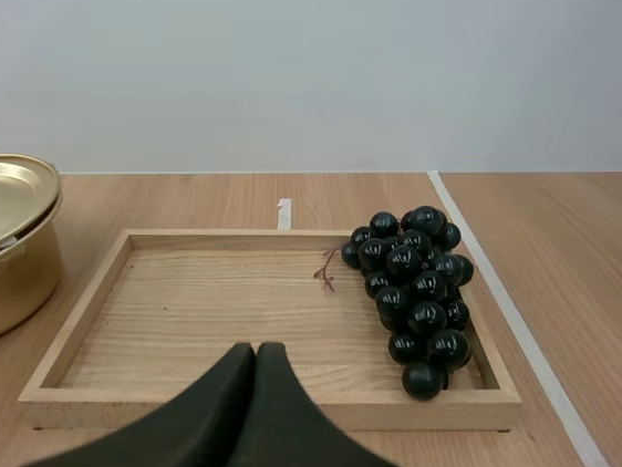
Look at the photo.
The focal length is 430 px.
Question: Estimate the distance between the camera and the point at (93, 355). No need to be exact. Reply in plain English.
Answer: Roughly 26 centimeters.

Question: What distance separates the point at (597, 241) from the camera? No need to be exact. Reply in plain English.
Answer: The depth is 38 centimeters.

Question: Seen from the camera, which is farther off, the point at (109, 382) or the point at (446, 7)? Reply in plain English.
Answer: The more distant is the point at (446, 7).

